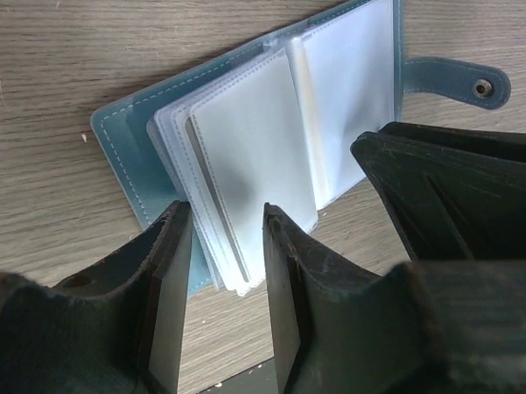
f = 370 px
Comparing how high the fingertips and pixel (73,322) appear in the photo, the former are higher.
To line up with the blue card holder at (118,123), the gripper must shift left.
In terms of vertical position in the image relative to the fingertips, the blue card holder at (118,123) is further up.
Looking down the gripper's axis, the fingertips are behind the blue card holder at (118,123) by 2 cm.
